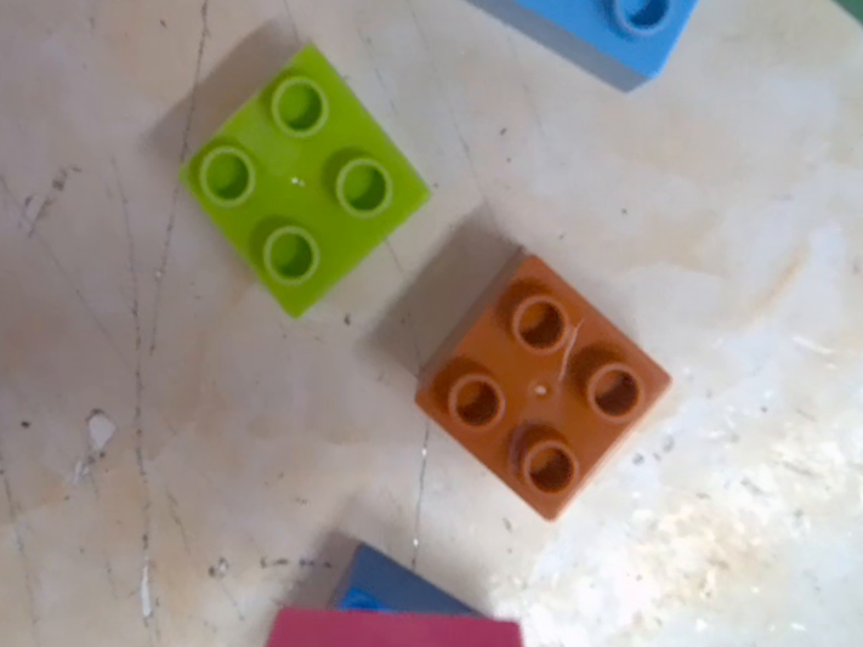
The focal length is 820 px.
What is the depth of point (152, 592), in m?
0.168
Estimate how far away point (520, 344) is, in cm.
13.5
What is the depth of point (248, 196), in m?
0.136
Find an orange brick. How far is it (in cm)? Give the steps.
Location: (545, 381)
Opposite edges: (468, 322), (611, 449)
Size in the image = sqrt((611 - 468)^2 + (449 - 322)^2) = 191 px
Real size ≈ 3.1 cm
Depth = focal length * real size / size in the image = 820 * 3.1 / 191 = 13.3 cm
